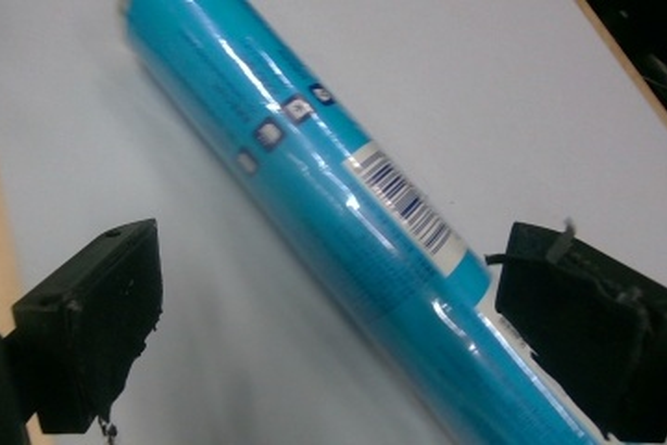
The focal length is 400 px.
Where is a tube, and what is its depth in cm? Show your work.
Position in the image: (402, 273)
Edge pixels: (310, 267), (408, 183)
Apparent size = √((408 − 310)² + (267 − 183)²) = 129 px
Physical size ≈ 5.4 cm
Distance = focal length × physical size / apparent size = 400 × 5.4 / 129 = 16.7 cm
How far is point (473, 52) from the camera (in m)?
0.310
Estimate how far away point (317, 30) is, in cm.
26.6
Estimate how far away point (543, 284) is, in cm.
7.7
